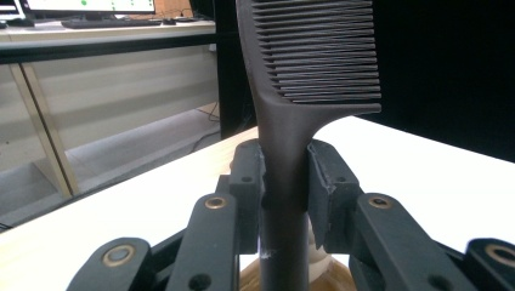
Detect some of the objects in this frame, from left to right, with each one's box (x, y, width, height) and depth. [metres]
white desk: [0, 118, 515, 173], 0.303 m
white desk: [0, 21, 219, 175], 1.127 m
black keyboard: [61, 19, 99, 10], 1.143 m

